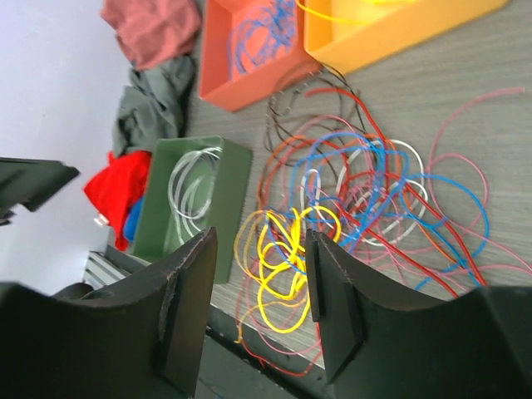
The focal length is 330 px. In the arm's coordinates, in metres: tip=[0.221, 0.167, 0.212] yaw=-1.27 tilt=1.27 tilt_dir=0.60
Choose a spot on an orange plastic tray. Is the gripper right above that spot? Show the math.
Orange plastic tray: at (233, 95)
Going straight down, the gripper lands at: (412, 264)
Error right in the image ≈ -0.205 m
Error up in the image ≈ 0.241 m
Image right, in the arm's axes = (cos(yaw), sin(yaw)) = (cos(-1.27), sin(-1.27)) = (0.296, -0.955)
Image up, in the arm's axes = (-sin(yaw), cos(yaw)) = (0.955, 0.296)
Move = error right · image right + error up · image up = -0.205 · (0.296, -0.955) + 0.241 · (0.955, 0.296) = (0.169, 0.267) m
New position = tip + move = (0.221, 0.167) + (0.169, 0.267) = (0.390, 0.434) m
Length of the move = √(0.169² + 0.267²) = 0.316 m
Lined up (within 0.02 m)? 0.316 ≥ 0.02, so no
